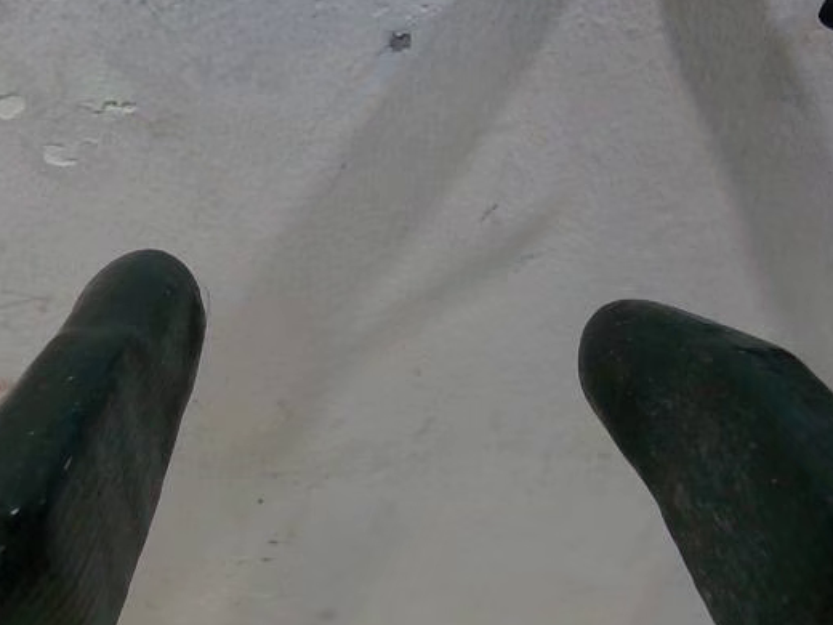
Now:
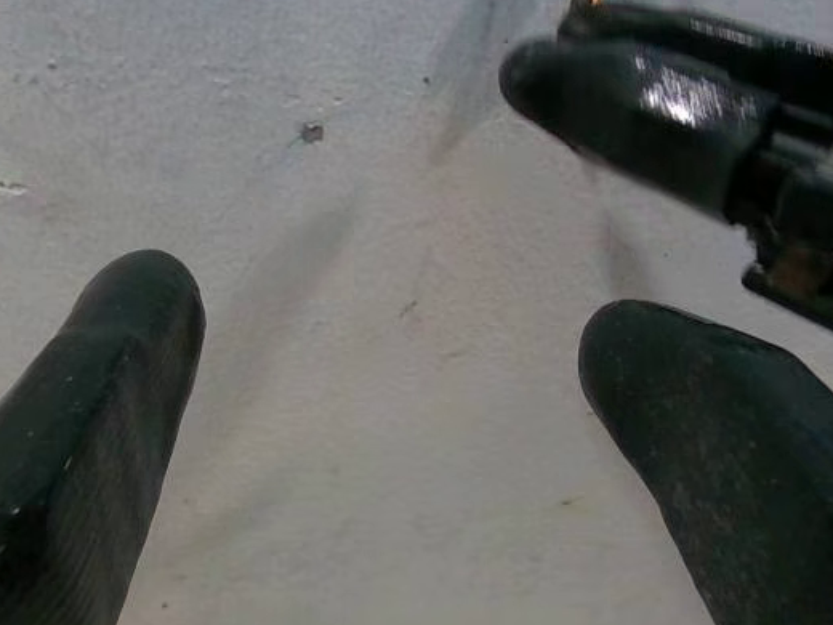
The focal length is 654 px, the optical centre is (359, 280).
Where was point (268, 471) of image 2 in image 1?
[356, 373]
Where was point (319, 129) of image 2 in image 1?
[407, 36]
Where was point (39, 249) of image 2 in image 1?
[148, 164]
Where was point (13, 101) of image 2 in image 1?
[124, 22]
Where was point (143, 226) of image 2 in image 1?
[242, 139]
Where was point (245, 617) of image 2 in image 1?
[334, 512]
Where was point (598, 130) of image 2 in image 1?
moved
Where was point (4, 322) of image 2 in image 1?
[117, 235]
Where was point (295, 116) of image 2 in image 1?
[384, 24]
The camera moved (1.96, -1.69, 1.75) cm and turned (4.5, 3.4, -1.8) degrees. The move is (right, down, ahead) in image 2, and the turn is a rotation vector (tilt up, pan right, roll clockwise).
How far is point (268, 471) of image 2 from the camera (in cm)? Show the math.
In image 1: (356, 373)
Lens distortion: small
Without the rotation = (356, 373) rotated by (-4.5, -3.4, 1.8) degrees = (313, 426)
Disparity in x = 313 - 268 = 45 px
Pixels from centre = 313 - 359 = -46 px
Depth = (focal length * move right - pixels from centre * move ahead) / disparity = (654 * 1.96 - (-46) * 1.75) / 45 = (1281.84 - (-80.5)) / 45 = 1362.34 / 45 = 30.3 cm
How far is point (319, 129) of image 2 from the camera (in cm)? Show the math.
In image 1: (407, 36)
Lens distortion: small
Without the rotation = (407, 36) rotated by (-4.5, -3.4, 1.8) degrees = (374, 95)
Disparity in x = 374 - 319 = 55 px
Pixels from centre = 374 - 359 = 15 px
Depth = (focal length * move right - pixels from centre * move ahead) / disparity = (654 * 1.96 - 15 * 1.75) / 55 = (1281.84 - 26.25) / 55 = 1255.59 / 55 = 22.8 cm
